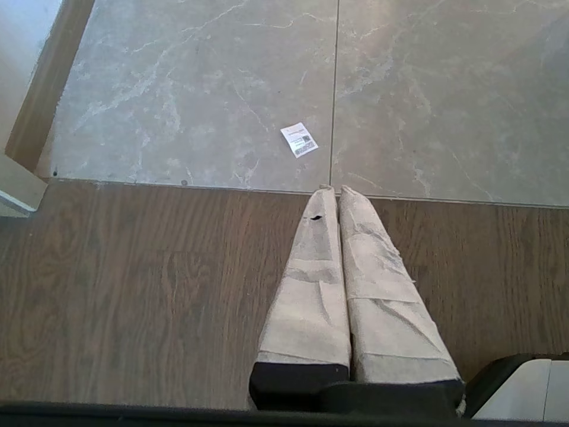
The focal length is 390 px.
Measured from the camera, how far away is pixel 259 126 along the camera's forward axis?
804mm

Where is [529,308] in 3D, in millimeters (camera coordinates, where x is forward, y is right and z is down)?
(637, 419, 163)

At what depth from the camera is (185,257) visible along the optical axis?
69.9 cm

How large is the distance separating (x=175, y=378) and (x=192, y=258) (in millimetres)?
200

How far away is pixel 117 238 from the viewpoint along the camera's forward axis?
71.9cm

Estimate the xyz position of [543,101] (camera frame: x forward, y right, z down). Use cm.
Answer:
(78.8, 54.6, -23.5)

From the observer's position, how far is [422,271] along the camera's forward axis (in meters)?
0.671

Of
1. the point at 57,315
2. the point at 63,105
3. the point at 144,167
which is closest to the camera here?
the point at 57,315

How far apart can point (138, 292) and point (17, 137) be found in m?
0.376

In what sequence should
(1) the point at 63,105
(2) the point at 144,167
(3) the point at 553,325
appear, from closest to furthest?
(3) the point at 553,325 → (2) the point at 144,167 → (1) the point at 63,105

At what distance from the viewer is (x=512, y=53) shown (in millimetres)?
840

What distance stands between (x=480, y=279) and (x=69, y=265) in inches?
28.91

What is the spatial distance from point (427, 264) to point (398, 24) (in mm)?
574

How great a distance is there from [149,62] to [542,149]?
858mm

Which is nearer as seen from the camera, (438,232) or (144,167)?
(438,232)

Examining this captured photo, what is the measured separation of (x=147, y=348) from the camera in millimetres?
643

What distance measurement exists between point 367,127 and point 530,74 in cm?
38.5

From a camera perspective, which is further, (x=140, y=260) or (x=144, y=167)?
(x=144, y=167)

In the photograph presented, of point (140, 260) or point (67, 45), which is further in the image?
point (67, 45)

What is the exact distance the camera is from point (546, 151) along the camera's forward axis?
74.4 cm

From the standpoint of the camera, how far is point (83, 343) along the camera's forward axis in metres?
0.654

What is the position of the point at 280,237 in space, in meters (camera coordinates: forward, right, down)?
(0.708, -0.008, 0.045)

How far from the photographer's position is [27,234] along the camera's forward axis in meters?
0.732
